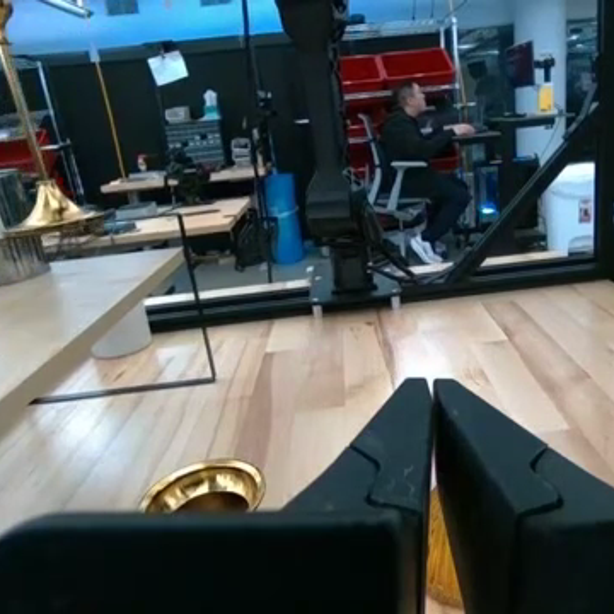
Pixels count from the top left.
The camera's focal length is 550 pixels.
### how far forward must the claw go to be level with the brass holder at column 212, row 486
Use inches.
7.9 in

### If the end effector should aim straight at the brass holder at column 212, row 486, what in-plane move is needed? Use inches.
left 4.7 in / down 6.8 in

